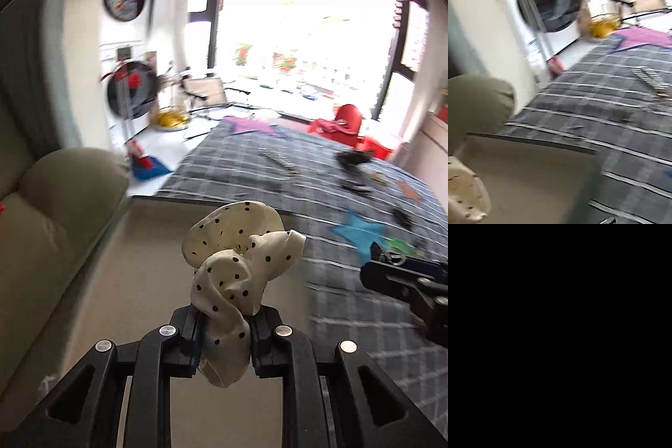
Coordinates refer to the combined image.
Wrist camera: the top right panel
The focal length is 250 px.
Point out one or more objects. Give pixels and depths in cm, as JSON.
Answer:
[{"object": "tray", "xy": [535, 189], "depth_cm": 27.2}]

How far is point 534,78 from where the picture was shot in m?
1.43

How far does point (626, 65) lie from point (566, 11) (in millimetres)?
1511

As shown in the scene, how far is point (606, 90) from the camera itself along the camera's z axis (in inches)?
15.66

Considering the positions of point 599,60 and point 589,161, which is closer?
point 589,161

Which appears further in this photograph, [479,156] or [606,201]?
[479,156]

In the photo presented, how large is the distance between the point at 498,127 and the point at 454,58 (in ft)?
1.60

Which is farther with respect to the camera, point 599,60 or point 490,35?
point 490,35

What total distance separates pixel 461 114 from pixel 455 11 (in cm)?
49.5

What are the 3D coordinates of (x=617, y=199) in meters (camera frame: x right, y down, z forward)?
(0.057, 0.086, 0.237)

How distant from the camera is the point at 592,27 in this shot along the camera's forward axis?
6.864ft

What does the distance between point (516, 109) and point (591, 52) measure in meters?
0.24

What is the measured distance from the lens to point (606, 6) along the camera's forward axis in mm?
1994

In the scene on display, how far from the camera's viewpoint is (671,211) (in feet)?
0.69

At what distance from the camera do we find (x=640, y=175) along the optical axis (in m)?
0.25

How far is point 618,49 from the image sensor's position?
51.6cm

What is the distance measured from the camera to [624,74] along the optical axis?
16.76 inches

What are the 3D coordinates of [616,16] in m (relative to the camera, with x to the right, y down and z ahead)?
(0.443, -0.833, 2.007)
